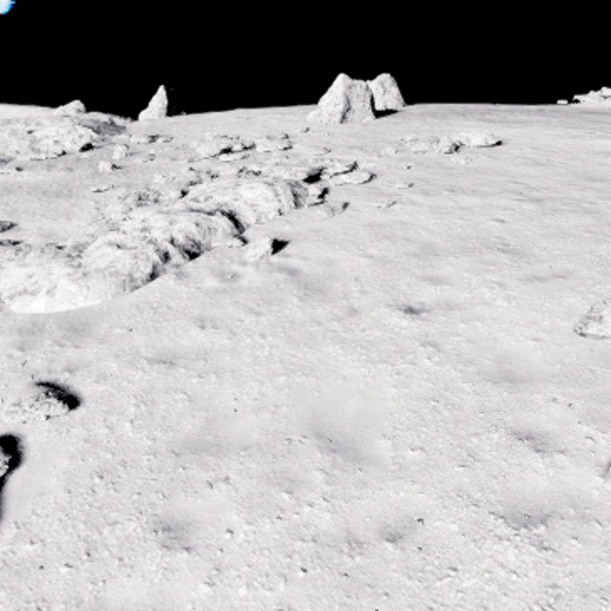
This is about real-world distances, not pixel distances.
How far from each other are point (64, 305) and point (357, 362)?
5992 millimetres

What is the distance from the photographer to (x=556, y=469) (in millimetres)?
5755

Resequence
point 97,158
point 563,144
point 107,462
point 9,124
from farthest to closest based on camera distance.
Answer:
1. point 9,124
2. point 97,158
3. point 563,144
4. point 107,462

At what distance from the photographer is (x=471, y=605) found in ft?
15.5

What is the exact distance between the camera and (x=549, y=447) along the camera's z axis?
603 centimetres

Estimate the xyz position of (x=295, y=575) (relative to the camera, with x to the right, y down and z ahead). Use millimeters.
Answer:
(-57, 2576, 5301)

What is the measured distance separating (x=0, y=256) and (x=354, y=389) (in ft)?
31.3

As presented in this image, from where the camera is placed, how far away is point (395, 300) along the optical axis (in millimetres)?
9405

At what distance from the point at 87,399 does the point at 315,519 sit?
412 centimetres

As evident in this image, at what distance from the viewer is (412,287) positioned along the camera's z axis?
975 centimetres

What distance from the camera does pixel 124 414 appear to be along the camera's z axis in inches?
307

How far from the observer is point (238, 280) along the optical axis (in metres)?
11.0

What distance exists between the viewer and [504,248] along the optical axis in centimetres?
1067

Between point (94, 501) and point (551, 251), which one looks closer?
point (94, 501)

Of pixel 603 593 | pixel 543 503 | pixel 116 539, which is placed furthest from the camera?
pixel 116 539

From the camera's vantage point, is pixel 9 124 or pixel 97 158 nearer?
pixel 97 158

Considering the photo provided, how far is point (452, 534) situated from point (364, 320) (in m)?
4.22

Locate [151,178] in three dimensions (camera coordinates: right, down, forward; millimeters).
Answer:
(-5174, -4449, 19250)

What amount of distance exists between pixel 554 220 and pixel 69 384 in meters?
10.2

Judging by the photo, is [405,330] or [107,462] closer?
[107,462]

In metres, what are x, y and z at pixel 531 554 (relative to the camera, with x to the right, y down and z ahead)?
(2.20, 2.40, 5.00)

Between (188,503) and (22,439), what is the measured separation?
2798mm

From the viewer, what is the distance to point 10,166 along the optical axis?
22.6 m
